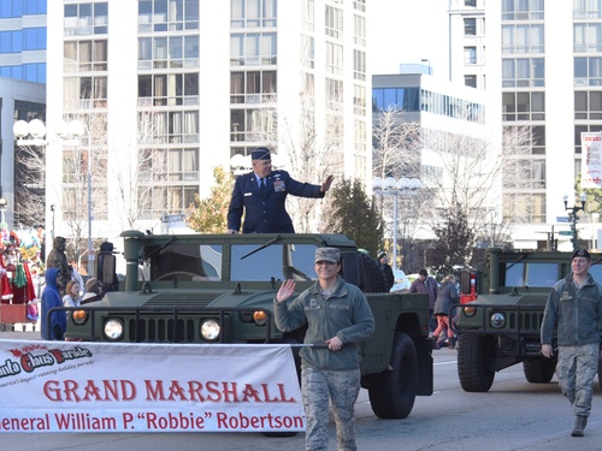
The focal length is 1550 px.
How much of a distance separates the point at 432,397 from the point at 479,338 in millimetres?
1156

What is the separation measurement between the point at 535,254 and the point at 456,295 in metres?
10.4

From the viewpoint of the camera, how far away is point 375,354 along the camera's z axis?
15667 millimetres

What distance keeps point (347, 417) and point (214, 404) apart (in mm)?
1759

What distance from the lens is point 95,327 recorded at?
14.6 m

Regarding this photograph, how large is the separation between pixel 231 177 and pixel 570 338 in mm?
62099

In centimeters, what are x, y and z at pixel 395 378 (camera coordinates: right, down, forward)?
(100, 162, 1649)

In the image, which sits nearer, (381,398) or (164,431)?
(164,431)

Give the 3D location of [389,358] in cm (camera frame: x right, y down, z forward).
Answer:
(93, 140, 1630)

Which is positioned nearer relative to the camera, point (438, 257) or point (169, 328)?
point (169, 328)

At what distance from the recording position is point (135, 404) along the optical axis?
12854 mm

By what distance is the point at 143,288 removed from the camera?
610 inches

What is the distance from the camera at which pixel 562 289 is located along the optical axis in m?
15.8

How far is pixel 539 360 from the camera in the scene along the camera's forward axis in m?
21.7

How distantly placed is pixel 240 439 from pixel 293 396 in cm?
225

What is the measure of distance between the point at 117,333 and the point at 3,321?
19588 mm

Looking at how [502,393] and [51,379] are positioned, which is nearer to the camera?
[51,379]

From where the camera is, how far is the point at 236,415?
1276 centimetres

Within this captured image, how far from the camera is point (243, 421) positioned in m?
12.8

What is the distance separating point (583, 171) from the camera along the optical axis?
52225 millimetres

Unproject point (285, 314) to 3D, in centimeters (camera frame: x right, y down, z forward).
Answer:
(-11, 67, 1162)

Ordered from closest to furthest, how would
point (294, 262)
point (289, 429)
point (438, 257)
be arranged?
1. point (289, 429)
2. point (294, 262)
3. point (438, 257)

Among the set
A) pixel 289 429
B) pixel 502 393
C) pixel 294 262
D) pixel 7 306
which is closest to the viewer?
pixel 289 429
